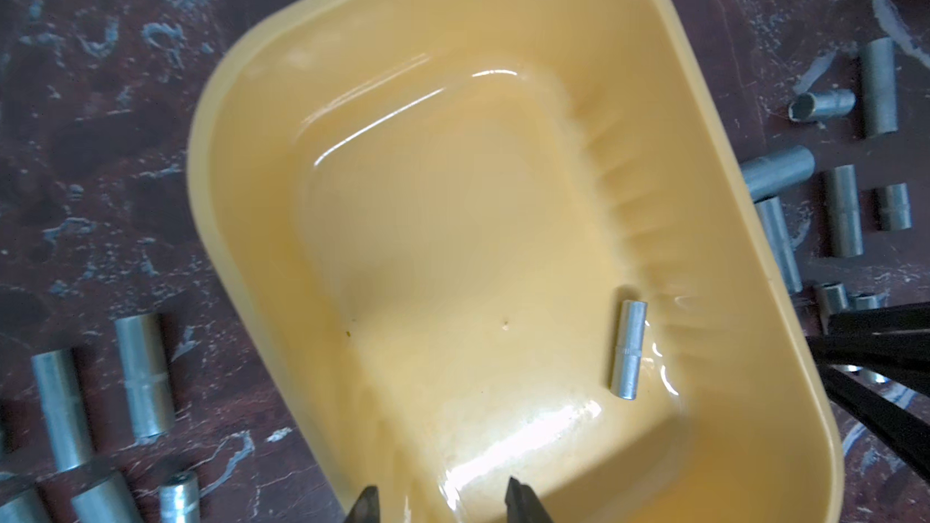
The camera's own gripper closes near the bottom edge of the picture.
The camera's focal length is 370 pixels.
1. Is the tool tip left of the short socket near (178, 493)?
Nope.
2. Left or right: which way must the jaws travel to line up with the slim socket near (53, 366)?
Left.
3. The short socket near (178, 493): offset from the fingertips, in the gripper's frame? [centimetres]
11.5 centimetres left, 5.7 centimetres down and 4.4 centimetres forward.
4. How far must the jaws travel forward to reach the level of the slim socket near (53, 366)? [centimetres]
Around 6.2 centimetres.
